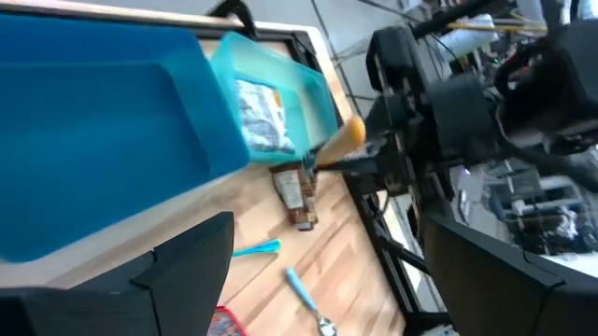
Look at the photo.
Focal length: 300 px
What's the fingertip-to-target distance if the target is the handle near (293,278), in centimetres? Number only. -> 39.5
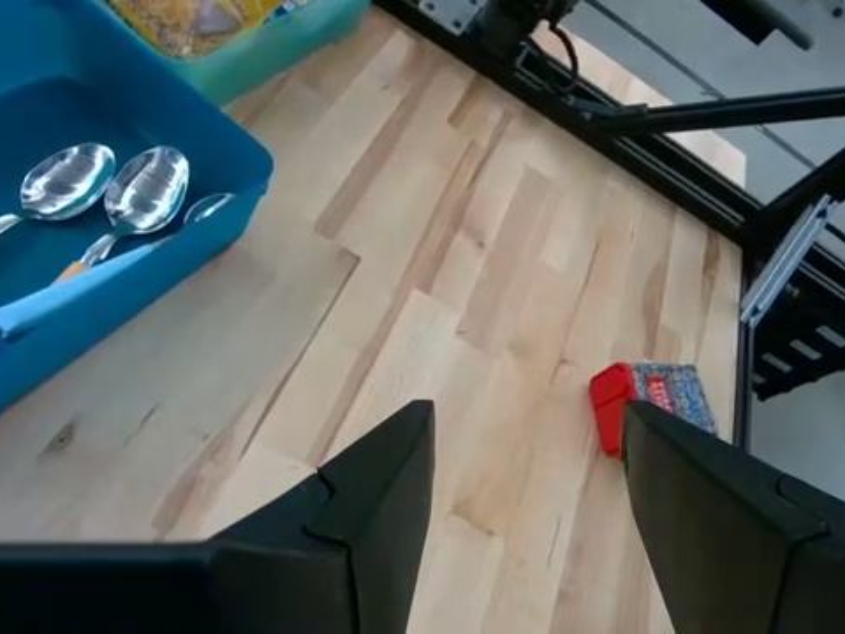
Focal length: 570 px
What's the fingertip-to-target distance if the target is the yellow ramen packet, in centimetres? Number only. -> 39.7
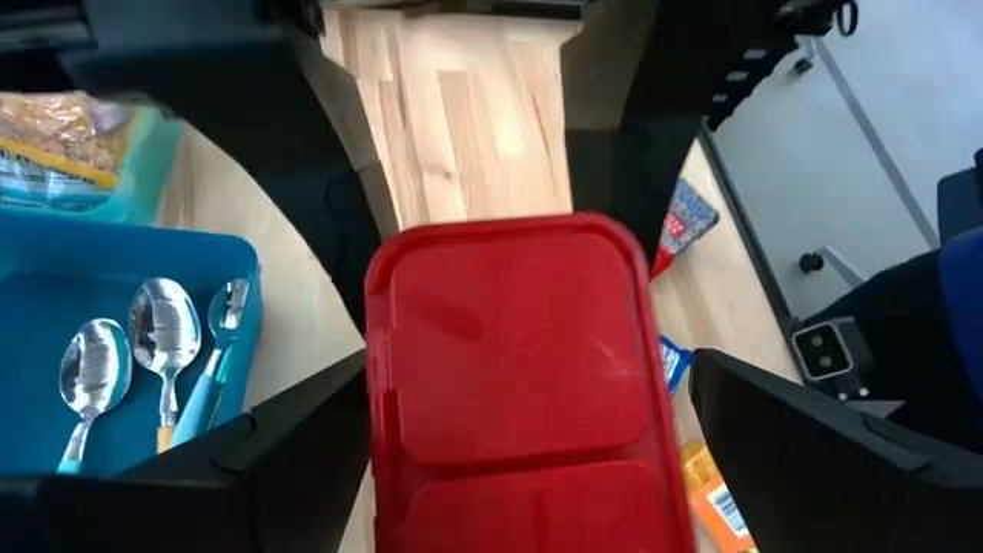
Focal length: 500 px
What's the fingertip-to-target distance if the target is the tray near (77,263), in centimetres? Number only. -> 36.2
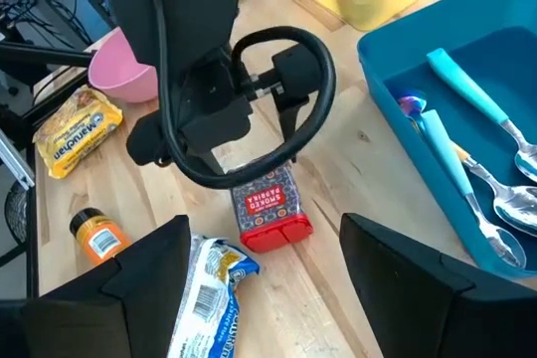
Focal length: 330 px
What's the fingertip-to-target distance if the target is the blue tray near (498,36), in centimetres? Number only. -> 39.2
